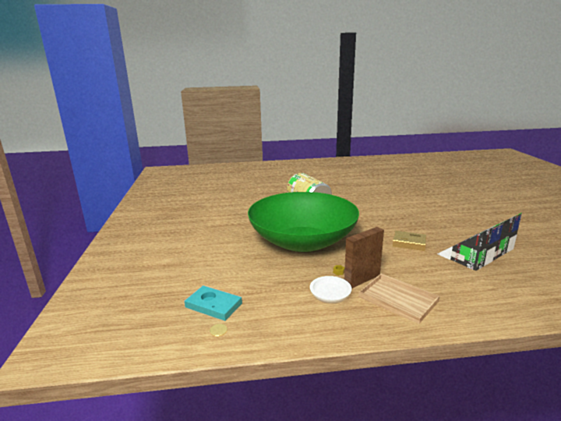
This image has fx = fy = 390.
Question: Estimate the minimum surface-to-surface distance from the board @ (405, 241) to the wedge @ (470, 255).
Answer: 0.9 inches

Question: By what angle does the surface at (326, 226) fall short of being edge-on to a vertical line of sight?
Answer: 56 deg

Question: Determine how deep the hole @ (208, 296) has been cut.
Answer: 0.4 inches

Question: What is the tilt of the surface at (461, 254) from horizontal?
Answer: 90 deg

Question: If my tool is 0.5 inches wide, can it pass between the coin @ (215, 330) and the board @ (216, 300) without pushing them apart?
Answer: no

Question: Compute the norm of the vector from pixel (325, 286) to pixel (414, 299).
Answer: 5.8 inches

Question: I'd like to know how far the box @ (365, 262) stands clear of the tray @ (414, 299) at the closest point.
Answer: 0.3 inches

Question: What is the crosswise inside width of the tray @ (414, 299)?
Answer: 2.8 inches

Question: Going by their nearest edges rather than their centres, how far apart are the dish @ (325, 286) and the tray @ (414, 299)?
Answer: 0.5 inches

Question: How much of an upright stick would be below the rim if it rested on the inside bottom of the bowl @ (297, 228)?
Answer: 2.5 inches

